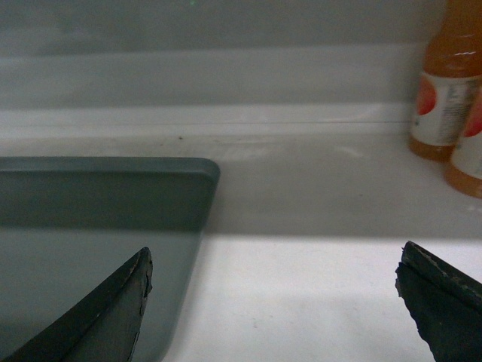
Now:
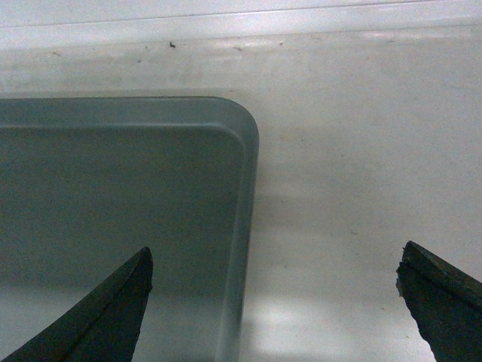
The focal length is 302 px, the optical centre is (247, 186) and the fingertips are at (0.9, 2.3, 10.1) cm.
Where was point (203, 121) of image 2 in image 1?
[194, 169]
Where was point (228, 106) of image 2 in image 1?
[207, 163]
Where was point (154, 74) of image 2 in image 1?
[169, 151]
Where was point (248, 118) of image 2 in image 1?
[216, 167]
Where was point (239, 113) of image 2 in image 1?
[212, 165]
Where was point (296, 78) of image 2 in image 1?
[244, 155]
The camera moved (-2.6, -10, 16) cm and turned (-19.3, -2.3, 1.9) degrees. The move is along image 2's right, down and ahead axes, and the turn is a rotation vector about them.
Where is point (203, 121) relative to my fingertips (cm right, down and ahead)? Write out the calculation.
Same point in image 1: (194, 169)
Lens distortion: small
Corrected for the turn = (194, 169) rotated by (19.3, 2.3, -1.9) degrees = (200, 63)
Disparity in y = 63 - 121 = -58 px
Pixels from centre = 63 - 186 = -123 px
Depth = (focal length · move down - pixels from centre · move ahead) / disparity = (302 · (-10) - (-123) · 16) / (-58) = (-3020 - (-1968)) / (-58) = -1052 / (-58) = 18.1 cm
Right of the camera = (x - centre x) · depth / focal length = (203 - 247) · 18.1 / 302 = -2.6 cm
Down from the camera = (y - centre y) · depth / focal length = (121 - 186) · 18.1 / 302 = -3.9 cm
From the fingertips = (right, down, depth) - fingertips = (-2.6, -3.9, 18.1) - (0.9, 2.3, 10.1) = (-3.5, -6.2, 8.0) cm
Between the fingers? no
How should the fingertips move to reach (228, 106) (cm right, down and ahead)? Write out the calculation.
Same point in image 1: (207, 163)
Lens distortion: small
Corrected for the turn = (207, 163) rotated by (19.3, 2.3, -1.9) degrees = (214, 55)
Disparity in y = 55 - 106 = -51 px
Pixels from centre = 55 - 186 = -131 px
Depth = (focal length · move down - pixels from centre · move ahead) / disparity = (302 · (-10) - (-131) · 16) / (-51) = (-3020 - (-2096)) / (-51) = -924 / (-51) = 18.1 cm
Right of the camera = (x - centre x) · depth / focal length = (228 - 247) · 18.1 / 302 = -1.1 cm
Down from the camera = (y - centre y) · depth / focal length = (106 - 186) · 18.1 / 302 = -4.8 cm
From the fingertips = (right, down, depth) - fingertips = (-1.1, -4.8, 18.1) - (0.9, 2.3, 10.1) = (-2.0, -7.1, 8.0) cm
Between the fingers? no
